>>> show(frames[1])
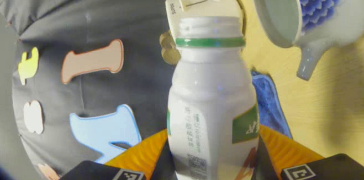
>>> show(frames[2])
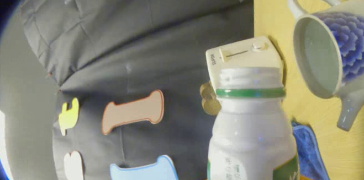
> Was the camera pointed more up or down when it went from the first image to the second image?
up
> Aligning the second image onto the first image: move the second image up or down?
up
